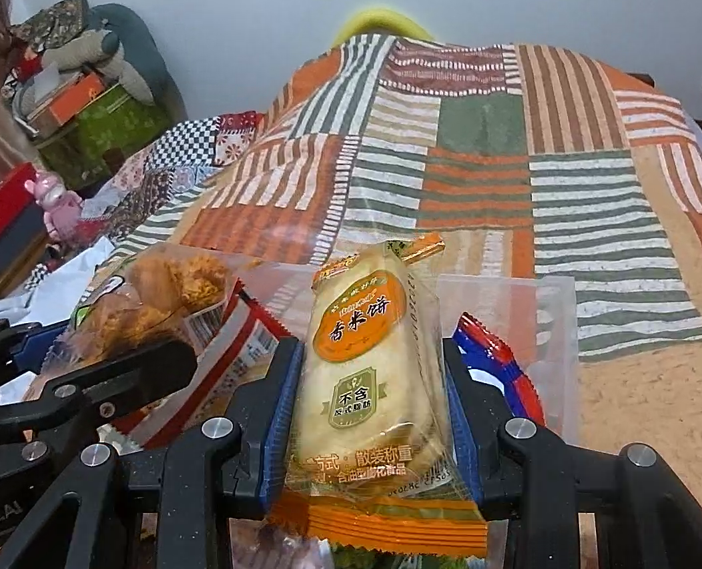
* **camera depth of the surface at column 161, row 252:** 14.3 centimetres.
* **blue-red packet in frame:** Yep.
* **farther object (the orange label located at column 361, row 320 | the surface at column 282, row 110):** The surface at column 282, row 110.
